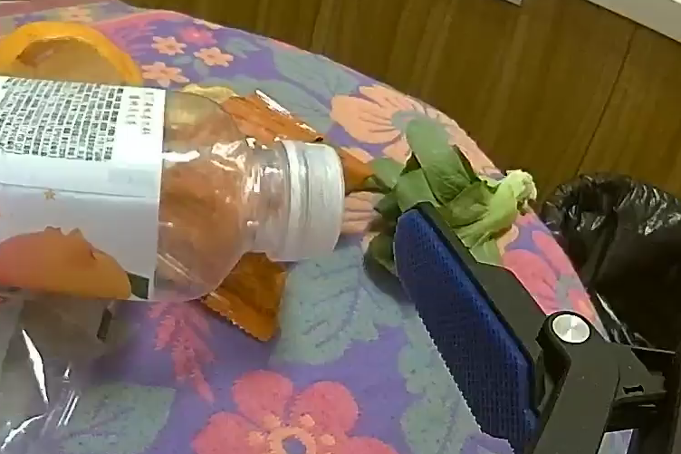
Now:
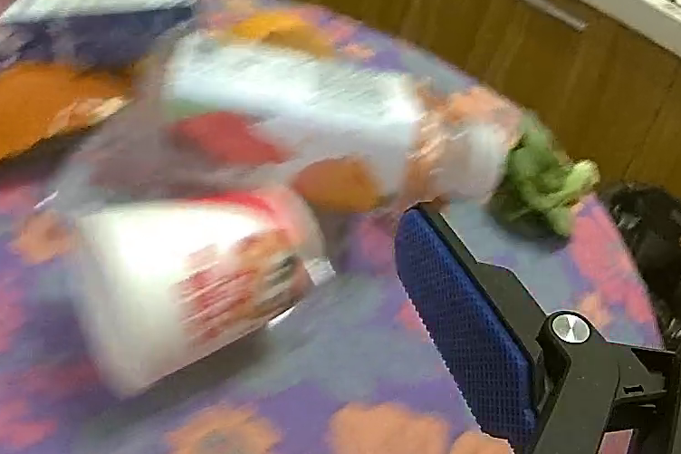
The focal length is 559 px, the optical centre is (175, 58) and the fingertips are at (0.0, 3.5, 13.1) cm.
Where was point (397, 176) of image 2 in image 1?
[146, 248]
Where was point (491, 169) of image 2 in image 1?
[327, 214]
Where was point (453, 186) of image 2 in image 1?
[275, 242]
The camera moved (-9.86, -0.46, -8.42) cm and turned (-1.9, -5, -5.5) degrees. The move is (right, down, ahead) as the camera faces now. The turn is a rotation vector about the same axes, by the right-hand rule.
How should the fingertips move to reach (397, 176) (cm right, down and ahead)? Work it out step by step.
Match in image 1: (146, 248)
Lens distortion: too large to triangulate
Estimated depth ~ 23.8 cm
Right of the camera ~ 10.2 cm
Down from the camera ~ 5.4 cm
From the fingertips = (right, down, depth) - fingertips = (10.2, 5.4, 23.8) - (0.0, 3.5, 13.1) = (10.2, 1.9, 10.7) cm
If I closed now, would that point be between the fingertips? no
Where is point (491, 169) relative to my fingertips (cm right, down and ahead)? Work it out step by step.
Match in image 1: (327, 214)
Lens distortion: too large to triangulate
Estimated depth ~ 24.2 cm
Right of the camera ~ 15.7 cm
Down from the camera ~ 5.5 cm
From the fingertips = (right, down, depth) - fingertips = (15.7, 5.5, 24.2) - (0.0, 3.5, 13.1) = (15.7, 2.0, 11.1) cm
If I closed now, would that point be between the fingertips? no
